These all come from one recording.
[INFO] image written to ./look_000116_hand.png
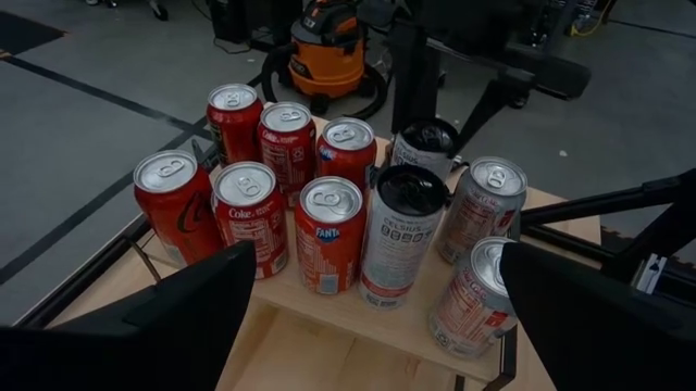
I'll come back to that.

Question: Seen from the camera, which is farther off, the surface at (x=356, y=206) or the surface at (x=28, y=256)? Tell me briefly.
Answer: The surface at (x=28, y=256), I'd say.

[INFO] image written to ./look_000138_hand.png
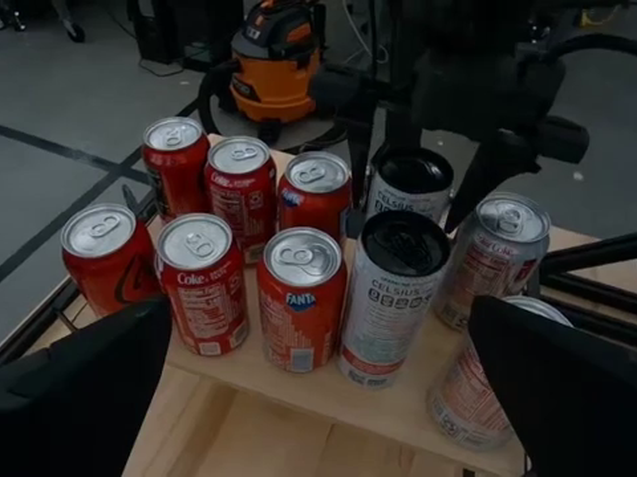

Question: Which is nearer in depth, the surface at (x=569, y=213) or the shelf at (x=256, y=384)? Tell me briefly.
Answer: The shelf at (x=256, y=384), I think.

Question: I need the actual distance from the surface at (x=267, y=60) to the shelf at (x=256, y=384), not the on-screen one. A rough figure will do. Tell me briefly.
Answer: 75 inches or so.

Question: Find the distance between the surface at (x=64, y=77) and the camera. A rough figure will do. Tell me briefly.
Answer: Roughly 102 inches.

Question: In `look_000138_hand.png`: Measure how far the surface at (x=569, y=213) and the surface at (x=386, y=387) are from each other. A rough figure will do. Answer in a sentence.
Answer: I'd say 75 inches.

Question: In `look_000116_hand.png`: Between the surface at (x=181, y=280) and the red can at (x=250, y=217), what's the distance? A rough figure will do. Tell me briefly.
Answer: Roughly 9 inches.

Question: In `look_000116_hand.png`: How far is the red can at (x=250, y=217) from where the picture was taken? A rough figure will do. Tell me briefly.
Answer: Looks like 12 inches.

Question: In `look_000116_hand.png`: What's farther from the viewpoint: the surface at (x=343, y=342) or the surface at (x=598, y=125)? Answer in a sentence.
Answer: That would be the surface at (x=598, y=125).

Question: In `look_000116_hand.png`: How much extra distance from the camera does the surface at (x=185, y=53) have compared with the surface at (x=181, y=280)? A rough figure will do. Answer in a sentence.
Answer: Depth difference is 100 inches.

